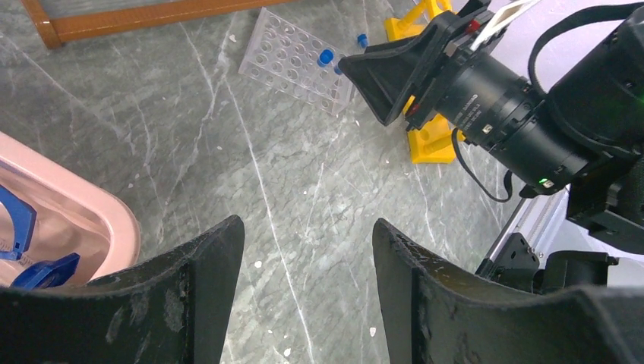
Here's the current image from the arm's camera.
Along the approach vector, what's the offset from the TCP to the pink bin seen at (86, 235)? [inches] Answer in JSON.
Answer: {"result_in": 2}
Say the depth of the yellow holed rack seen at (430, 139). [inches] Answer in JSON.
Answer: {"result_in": 18}
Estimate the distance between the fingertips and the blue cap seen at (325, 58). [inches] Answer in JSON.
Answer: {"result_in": 9}
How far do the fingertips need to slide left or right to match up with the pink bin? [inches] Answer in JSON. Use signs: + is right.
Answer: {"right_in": -7}
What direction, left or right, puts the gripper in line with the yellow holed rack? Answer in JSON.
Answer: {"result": "right"}
